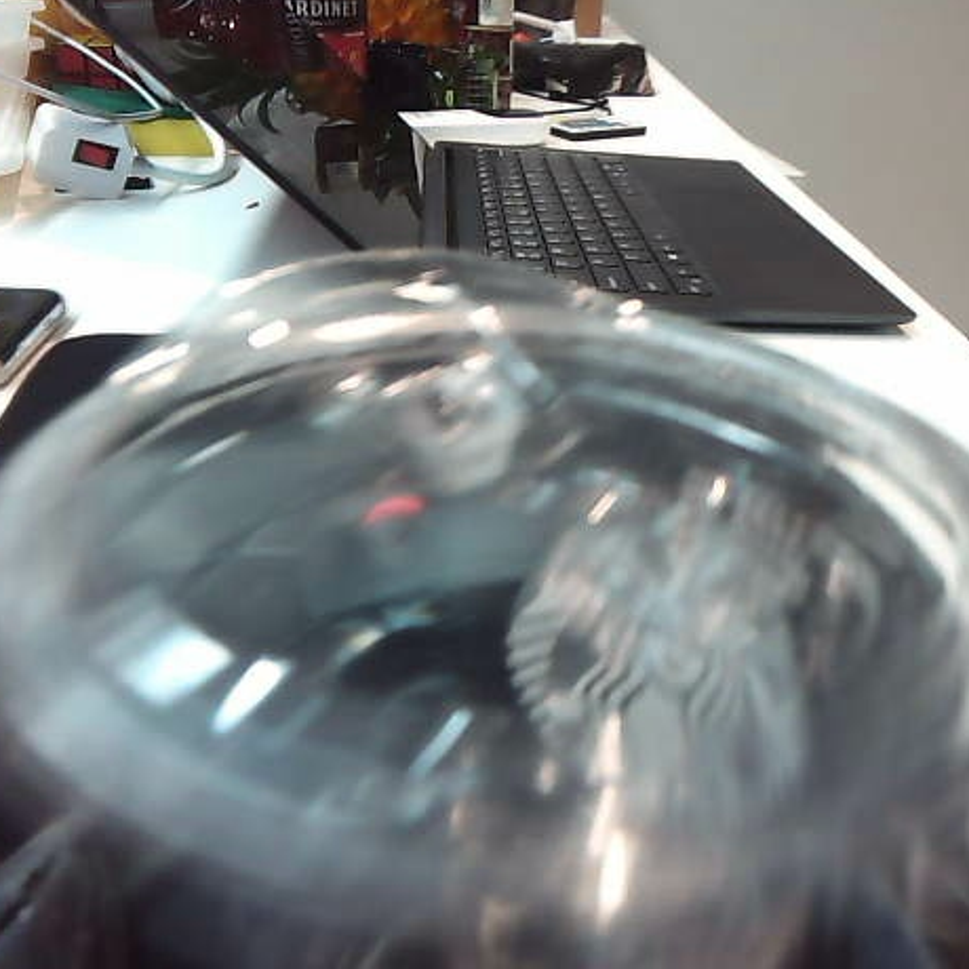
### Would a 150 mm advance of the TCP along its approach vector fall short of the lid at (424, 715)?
no

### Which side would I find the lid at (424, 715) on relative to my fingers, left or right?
left

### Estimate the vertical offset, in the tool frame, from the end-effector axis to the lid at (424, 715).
down: 66 mm

